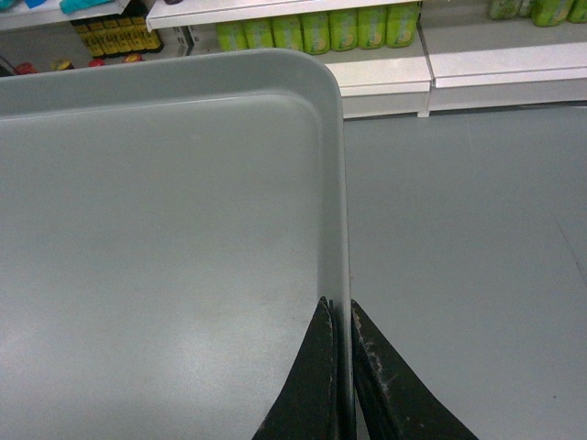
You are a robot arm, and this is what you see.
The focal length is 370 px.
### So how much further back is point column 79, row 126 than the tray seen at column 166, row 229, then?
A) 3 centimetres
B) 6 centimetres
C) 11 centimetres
A

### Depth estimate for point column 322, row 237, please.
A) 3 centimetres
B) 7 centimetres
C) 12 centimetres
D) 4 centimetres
C

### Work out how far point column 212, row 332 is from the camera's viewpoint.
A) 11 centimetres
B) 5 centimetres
A

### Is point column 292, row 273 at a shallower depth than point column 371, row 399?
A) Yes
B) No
B

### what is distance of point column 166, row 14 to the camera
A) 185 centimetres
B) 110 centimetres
B

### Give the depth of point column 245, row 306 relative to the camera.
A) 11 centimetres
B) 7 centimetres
A

